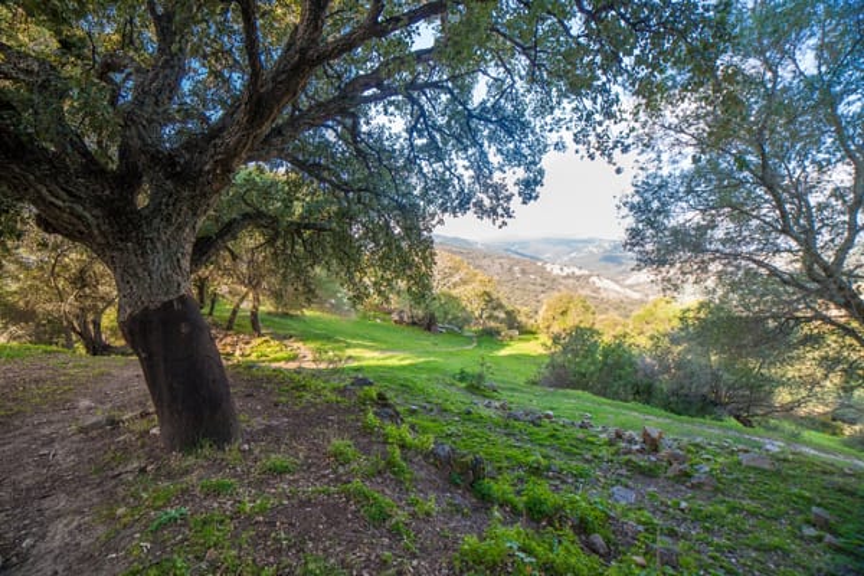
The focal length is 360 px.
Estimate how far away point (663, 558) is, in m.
3.723
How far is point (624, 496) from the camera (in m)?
5.117
